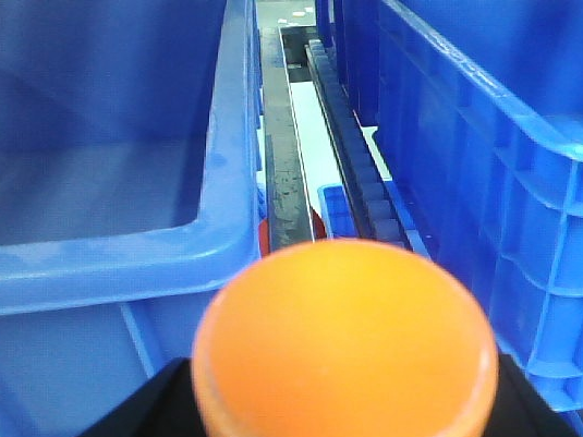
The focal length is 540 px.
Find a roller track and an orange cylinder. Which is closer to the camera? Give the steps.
Roller track: pixel (367, 184), depth ≈ 51.7 cm
Orange cylinder: pixel (342, 360), depth ≈ 7.8 cm
Compare the depths: 7.8 < 51.7
Closer: orange cylinder
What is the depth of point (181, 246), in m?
0.160
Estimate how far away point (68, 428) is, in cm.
19.5
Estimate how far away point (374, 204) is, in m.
0.484
